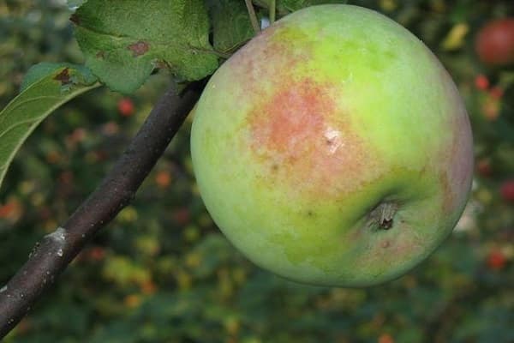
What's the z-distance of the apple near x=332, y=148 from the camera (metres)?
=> 0.311 metres
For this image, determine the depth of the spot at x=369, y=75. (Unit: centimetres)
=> 31.6 centimetres
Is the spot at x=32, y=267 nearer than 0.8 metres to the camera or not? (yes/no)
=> Yes
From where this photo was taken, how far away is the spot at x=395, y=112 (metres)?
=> 0.314 metres
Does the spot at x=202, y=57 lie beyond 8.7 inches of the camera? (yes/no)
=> Yes
